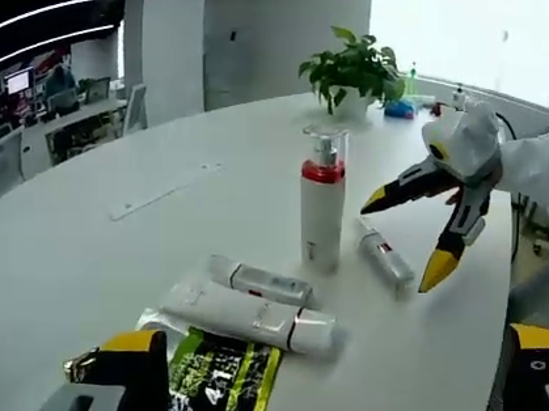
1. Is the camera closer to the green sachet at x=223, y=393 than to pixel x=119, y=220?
yep
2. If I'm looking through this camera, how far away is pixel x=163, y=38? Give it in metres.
2.326m
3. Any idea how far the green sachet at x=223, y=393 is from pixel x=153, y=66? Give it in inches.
117.3in
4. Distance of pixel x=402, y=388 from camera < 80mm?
nope
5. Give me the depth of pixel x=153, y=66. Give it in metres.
2.408m
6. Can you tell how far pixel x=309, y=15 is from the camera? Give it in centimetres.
237.6cm
